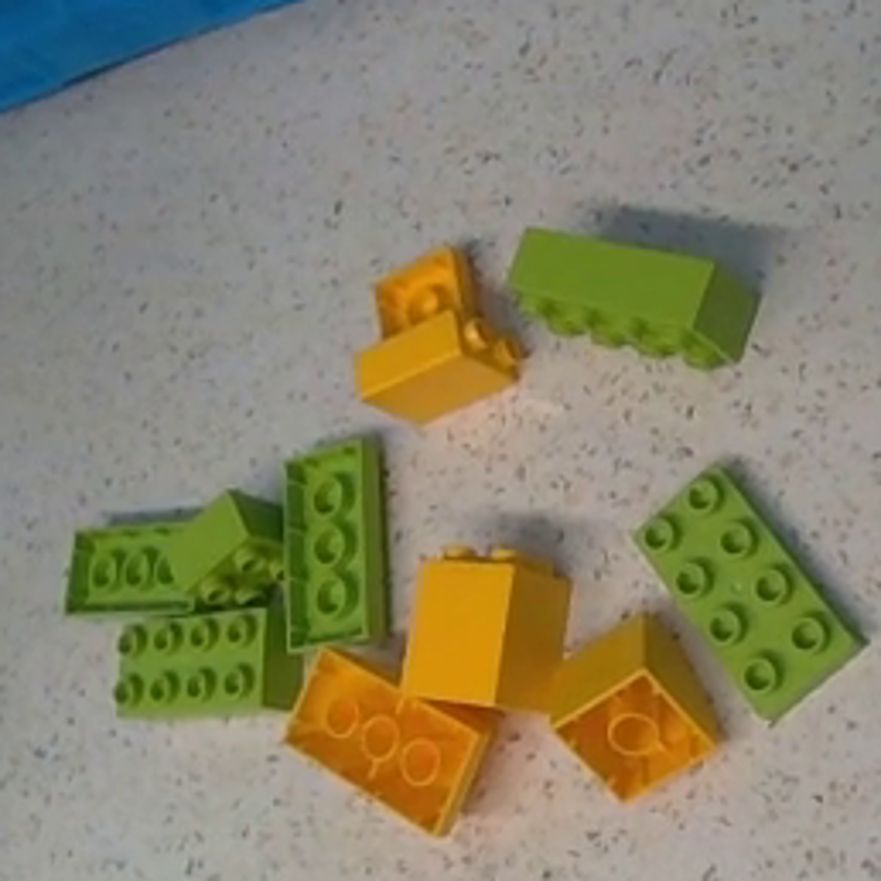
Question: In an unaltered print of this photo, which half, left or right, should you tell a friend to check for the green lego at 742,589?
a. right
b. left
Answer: a

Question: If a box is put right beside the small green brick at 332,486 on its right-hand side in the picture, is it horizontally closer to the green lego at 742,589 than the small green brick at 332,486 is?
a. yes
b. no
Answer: a

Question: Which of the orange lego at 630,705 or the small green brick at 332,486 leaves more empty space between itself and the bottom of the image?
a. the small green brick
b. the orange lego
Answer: a

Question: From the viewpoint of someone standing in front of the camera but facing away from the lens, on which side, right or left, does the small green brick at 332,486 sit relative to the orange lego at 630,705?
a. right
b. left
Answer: b

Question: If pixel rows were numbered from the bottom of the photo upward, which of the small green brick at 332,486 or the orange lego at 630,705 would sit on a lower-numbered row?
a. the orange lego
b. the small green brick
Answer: a

